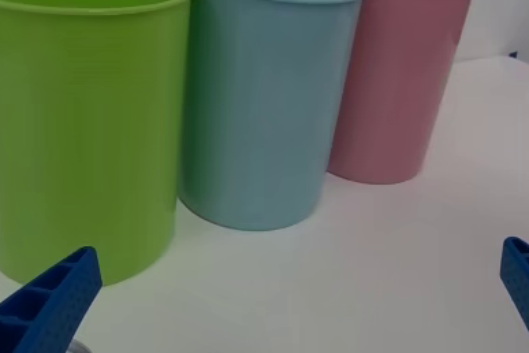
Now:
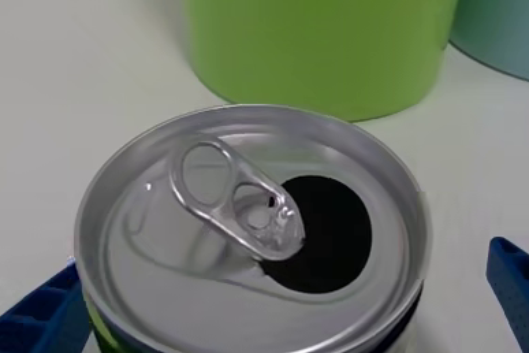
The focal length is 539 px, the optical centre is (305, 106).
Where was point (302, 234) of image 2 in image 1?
out of view
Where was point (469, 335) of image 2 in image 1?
out of view
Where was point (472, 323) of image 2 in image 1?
out of view
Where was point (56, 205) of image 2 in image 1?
out of view
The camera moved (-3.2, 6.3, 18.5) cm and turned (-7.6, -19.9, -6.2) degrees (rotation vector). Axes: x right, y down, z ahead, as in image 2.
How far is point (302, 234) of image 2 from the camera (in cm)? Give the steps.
Match in image 1: out of view, so can't triangulate
Depth ≈ 8.1 cm
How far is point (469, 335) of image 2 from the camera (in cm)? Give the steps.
Match in image 1: out of view, so can't triangulate
Depth ≈ 17.2 cm
